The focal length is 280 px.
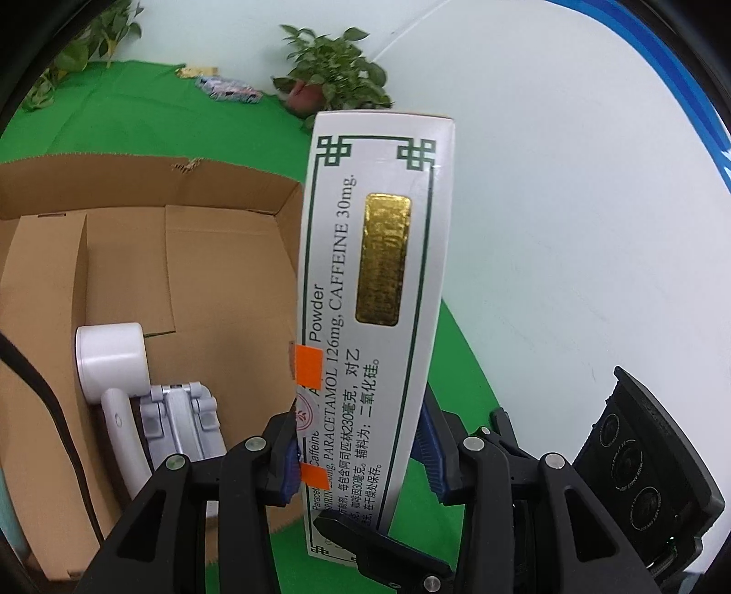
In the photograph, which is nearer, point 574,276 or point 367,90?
point 574,276

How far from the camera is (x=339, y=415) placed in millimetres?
79

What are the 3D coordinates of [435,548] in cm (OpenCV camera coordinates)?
(10.5, 34.3, 30.3)

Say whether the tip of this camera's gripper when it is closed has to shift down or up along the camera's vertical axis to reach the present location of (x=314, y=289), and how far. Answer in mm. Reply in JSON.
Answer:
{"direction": "up", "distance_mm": 42}

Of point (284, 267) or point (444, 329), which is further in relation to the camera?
point (444, 329)

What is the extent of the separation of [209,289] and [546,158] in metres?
0.721

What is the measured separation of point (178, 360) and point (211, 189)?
23.3cm

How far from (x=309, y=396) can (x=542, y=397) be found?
0.683 metres

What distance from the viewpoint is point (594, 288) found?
46.8cm

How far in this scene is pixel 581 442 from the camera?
1.625 feet

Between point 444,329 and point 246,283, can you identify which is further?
point 444,329

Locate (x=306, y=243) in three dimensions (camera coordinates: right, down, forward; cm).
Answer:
(-1.5, -1.9, 6.9)

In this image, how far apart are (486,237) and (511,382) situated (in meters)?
0.358

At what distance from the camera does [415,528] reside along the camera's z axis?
1.002 feet

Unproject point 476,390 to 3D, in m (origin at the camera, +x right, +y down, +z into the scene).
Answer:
(0.265, 0.173, 0.614)

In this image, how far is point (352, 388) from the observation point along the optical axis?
76mm

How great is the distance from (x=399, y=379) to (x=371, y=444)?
0.024 metres

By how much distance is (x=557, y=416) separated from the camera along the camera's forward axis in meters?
0.540

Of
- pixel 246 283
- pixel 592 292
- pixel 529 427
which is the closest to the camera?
pixel 246 283

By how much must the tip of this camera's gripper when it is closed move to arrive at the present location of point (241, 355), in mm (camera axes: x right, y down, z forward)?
(-130, 6, 147)

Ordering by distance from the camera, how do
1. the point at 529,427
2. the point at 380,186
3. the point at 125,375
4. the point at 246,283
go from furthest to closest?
the point at 529,427
the point at 246,283
the point at 125,375
the point at 380,186

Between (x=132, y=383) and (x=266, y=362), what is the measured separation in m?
0.156

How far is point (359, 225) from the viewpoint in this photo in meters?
0.065

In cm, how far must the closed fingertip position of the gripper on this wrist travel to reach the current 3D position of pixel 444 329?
54.9

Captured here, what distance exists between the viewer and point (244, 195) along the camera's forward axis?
35.2cm

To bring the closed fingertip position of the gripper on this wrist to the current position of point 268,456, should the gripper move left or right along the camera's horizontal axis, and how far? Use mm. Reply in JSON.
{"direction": "left", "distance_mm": 29}

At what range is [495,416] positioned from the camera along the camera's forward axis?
60.0 cm
